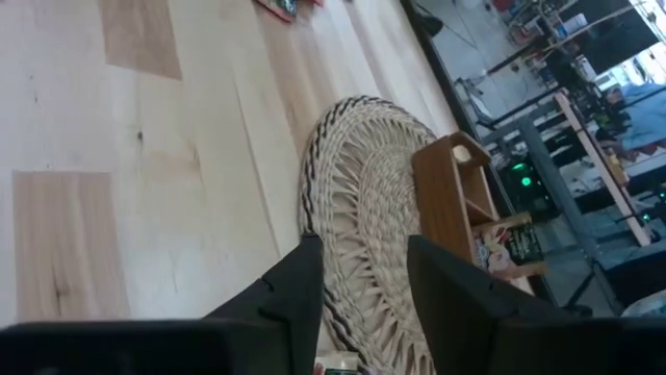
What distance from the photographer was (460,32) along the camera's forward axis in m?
4.190

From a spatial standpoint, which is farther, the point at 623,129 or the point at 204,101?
the point at 623,129

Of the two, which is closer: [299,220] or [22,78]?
[22,78]

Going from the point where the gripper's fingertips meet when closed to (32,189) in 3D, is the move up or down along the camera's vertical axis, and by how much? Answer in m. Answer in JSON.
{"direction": "up", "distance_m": 0.019}

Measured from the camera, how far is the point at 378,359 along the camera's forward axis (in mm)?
243

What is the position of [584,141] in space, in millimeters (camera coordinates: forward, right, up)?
(2437, 1820, 352)

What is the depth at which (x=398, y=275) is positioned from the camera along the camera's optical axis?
11.91 inches

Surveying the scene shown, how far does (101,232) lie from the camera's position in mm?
166

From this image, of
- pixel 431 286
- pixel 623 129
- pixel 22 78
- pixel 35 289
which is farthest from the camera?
pixel 623 129

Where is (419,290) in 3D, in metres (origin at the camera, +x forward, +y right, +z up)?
(0.094, 0.024, -0.028)

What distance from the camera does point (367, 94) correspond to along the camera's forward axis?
41.7cm

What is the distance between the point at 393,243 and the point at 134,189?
0.716 feet

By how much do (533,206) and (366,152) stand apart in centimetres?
273.1

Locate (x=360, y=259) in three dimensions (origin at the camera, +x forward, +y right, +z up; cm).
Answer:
(27.8, 2.2, -5.8)

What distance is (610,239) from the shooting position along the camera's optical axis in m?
2.629

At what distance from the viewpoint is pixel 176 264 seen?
184 mm

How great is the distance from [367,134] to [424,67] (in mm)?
310

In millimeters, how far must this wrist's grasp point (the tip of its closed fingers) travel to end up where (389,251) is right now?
207

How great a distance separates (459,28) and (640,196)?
2629mm

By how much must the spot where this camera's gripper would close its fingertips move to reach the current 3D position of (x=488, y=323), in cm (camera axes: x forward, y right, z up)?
(-4.8, 1.7, -0.6)

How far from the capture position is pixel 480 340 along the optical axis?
0.064 m

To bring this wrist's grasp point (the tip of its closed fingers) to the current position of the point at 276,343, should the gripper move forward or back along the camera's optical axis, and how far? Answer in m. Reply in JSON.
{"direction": "back", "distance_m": 0.058}

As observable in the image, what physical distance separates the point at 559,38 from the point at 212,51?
350.5 centimetres

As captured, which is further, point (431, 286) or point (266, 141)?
point (266, 141)

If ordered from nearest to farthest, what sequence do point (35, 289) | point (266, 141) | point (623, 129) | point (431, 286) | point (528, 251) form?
1. point (431, 286)
2. point (35, 289)
3. point (266, 141)
4. point (528, 251)
5. point (623, 129)

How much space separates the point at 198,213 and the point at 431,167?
265 millimetres

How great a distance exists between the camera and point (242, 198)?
0.759ft
